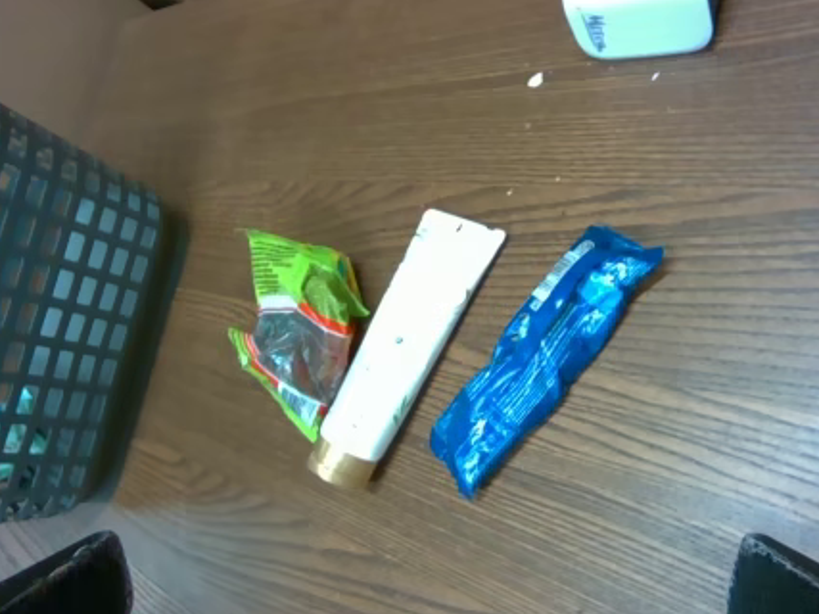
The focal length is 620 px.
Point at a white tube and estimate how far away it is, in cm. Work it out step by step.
Position in the image: (455, 244)
Endpoints: (335, 482), (466, 222)
Size in pixels = √((466 − 335)² + (482 − 222)²) = 291 px
Actual size ≈ 21.1 cm
Distance = focal length × actual size ÷ size in pixels = 620 × 21.1 ÷ 291 = 45.0 cm
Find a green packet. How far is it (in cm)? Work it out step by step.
Position in the image: (292, 352)
Endpoints: (276, 398), (313, 245)
Size in pixels = √((313 − 276)² + (398 − 245)²) = 157 px
Actual size ≈ 12.7 cm
Distance = focal length × actual size ÷ size in pixels = 620 × 12.7 ÷ 157 = 50.2 cm
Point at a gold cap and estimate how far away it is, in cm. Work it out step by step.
Position in the image: (340, 467)
Endpoints: (312, 455), (369, 480)
Size in pixels = √((369 − 312)² + (480 − 455)²) = 62 px
Actual size ≈ 4.5 cm
Distance = focal length × actual size ÷ size in pixels = 620 × 4.5 ÷ 62 = 45.0 cm
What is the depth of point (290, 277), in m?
0.497
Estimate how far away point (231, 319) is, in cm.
61.3
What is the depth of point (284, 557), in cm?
50.2
